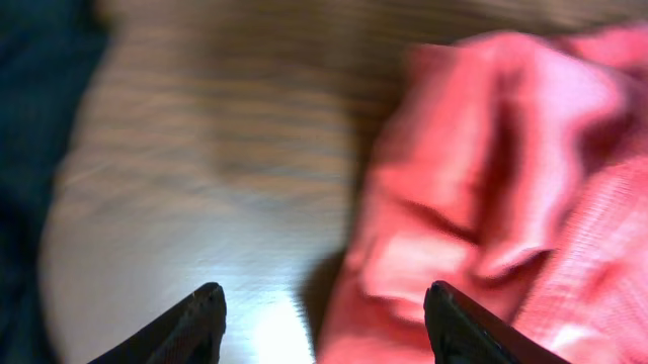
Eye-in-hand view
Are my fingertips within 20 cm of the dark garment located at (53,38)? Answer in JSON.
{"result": true}

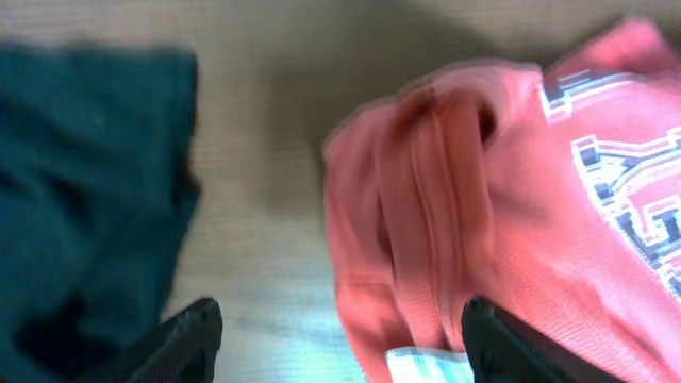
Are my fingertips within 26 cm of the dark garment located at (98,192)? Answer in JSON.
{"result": true}

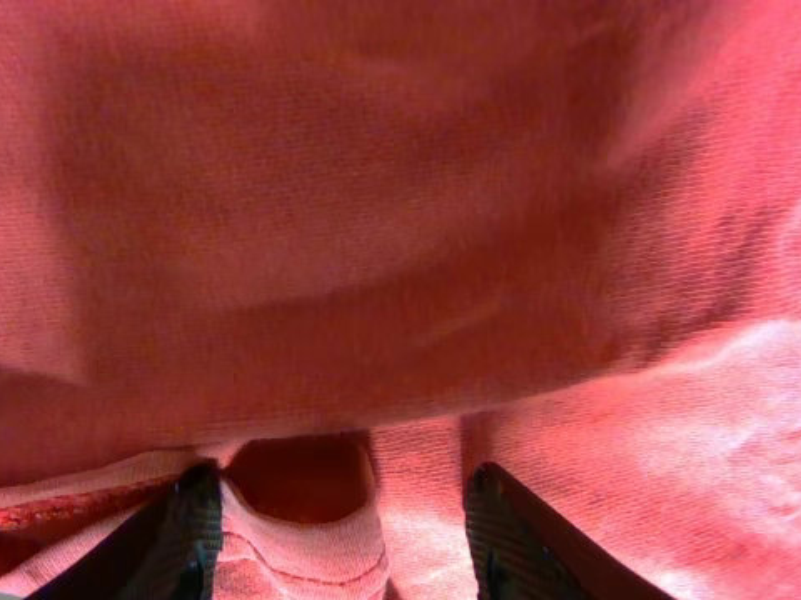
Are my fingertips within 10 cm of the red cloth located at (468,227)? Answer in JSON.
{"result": true}

